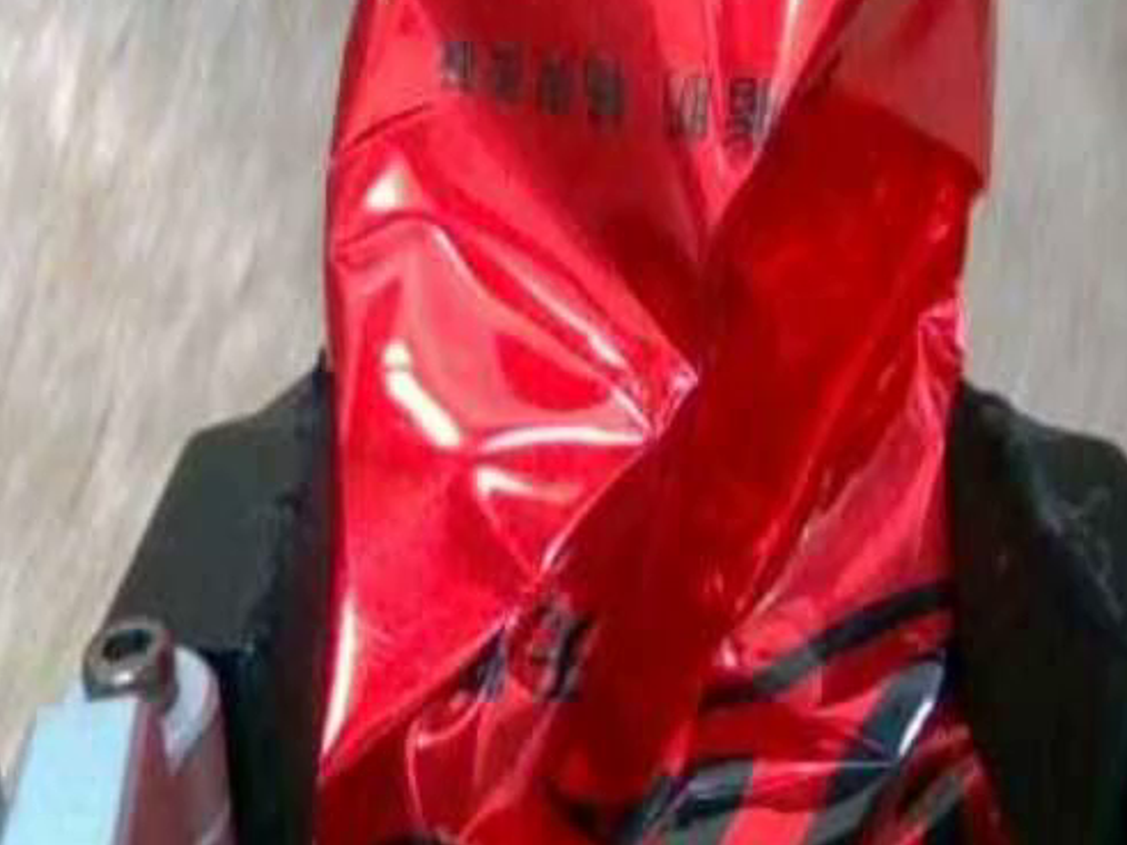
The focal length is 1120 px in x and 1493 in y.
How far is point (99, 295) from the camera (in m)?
0.21
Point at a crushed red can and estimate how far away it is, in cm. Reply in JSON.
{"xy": [659, 474], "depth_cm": 10.7}
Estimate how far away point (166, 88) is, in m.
0.22
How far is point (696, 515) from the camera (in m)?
0.11
